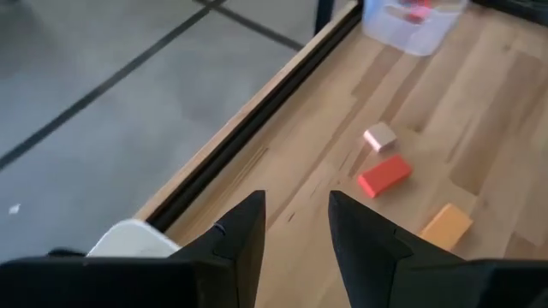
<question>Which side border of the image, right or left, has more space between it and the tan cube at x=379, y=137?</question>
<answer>left</answer>
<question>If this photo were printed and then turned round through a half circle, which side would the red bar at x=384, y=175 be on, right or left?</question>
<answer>left</answer>
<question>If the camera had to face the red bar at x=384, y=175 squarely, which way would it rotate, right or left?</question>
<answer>right</answer>
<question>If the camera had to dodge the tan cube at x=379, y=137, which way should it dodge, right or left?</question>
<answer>left</answer>
